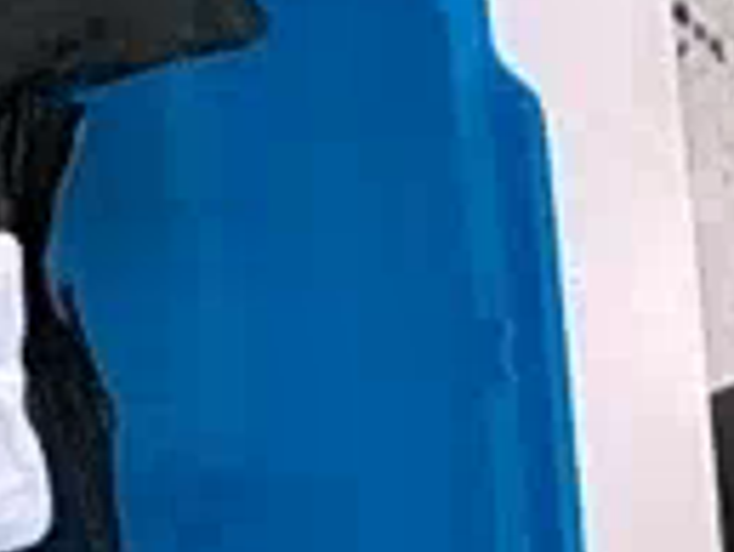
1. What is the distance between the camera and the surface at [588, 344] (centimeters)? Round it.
The surface at [588, 344] sits about 39 centimeters away.
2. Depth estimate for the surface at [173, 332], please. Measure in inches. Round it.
I'd estimate 11 inches.
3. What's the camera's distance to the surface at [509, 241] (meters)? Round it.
It's roughly 0.25 meters from the lens.
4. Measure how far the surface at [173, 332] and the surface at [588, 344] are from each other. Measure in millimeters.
Around 154 millimeters, point to point.
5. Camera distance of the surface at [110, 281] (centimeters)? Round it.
27 centimeters.
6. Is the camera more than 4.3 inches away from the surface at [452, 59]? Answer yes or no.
Yes.
